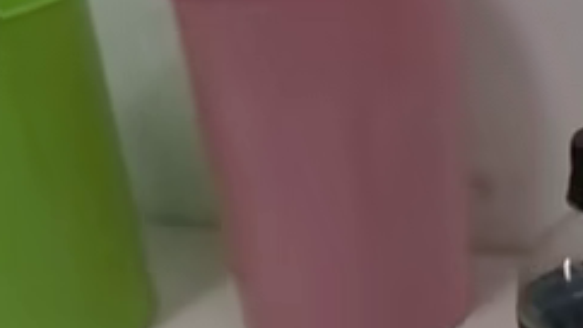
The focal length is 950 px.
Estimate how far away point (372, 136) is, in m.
0.494
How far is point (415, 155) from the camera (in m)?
0.510
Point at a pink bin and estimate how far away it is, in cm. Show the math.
Location: (331, 104)
Edge pixels: (211, 160), (460, 129)
Size in pixels = √((460 - 211)² + (160 - 129)²) = 251 px
Physical size ≈ 14.0 cm
Distance = focal length · physical size / size in pixels = 950 · 14.0 / 251 = 53.0 cm
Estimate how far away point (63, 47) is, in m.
0.534
